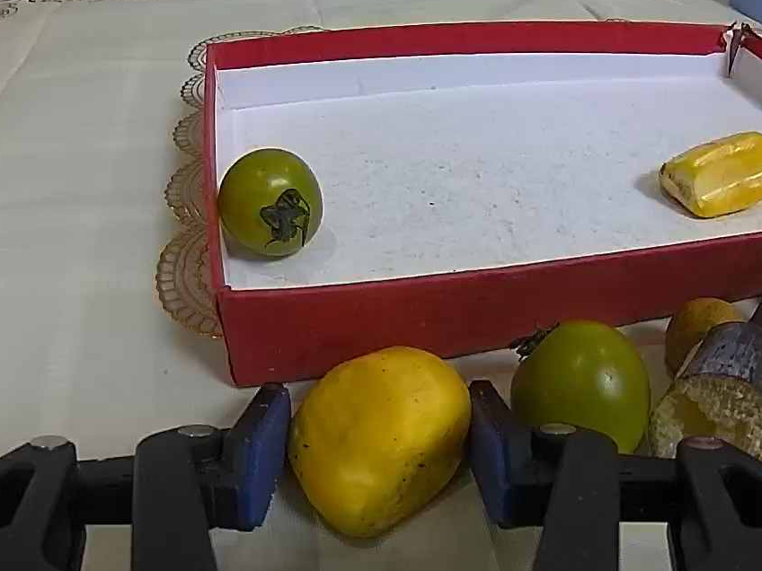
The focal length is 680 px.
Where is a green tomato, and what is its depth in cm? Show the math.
Location: (270, 198)
Edge pixels: (270, 148), (270, 256)
Span in pixels = 256 - 148 = 108 px
Real span ≈ 3.4 cm
Depth = focal length × real span / span in pixels = 680 × 3.4 / 108 = 21.4 cm
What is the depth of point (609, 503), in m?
0.079
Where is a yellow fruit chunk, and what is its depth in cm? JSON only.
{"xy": [729, 174], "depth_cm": 24.8}
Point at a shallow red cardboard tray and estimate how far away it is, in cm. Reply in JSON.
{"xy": [294, 332], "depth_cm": 17.0}
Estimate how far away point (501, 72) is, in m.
0.344
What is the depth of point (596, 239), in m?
0.238
